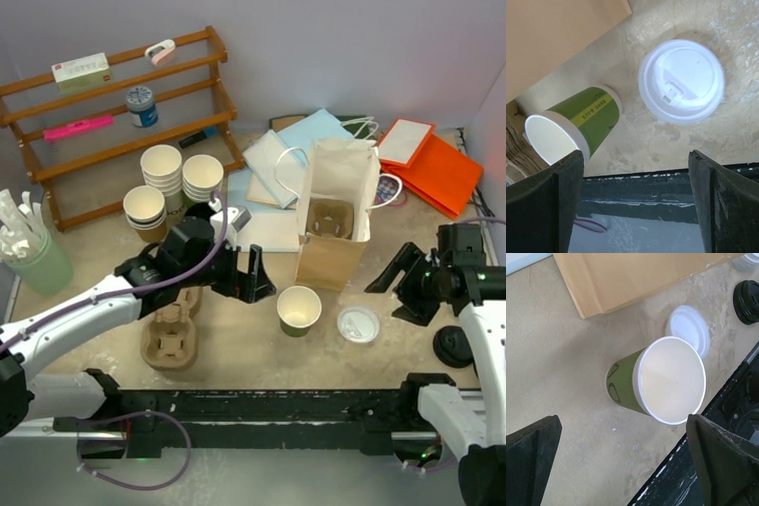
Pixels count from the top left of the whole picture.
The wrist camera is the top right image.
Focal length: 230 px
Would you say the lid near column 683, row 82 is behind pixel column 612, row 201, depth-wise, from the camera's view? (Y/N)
N
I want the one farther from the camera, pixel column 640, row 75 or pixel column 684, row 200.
pixel column 684, row 200
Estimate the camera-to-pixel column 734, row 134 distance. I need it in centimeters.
26.9
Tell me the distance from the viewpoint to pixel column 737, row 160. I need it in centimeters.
28.8
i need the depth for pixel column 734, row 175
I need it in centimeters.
9.7
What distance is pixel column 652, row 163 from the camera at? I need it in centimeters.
37.2
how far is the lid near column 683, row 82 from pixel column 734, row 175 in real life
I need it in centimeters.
17.8
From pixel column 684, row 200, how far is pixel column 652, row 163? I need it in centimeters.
8.5
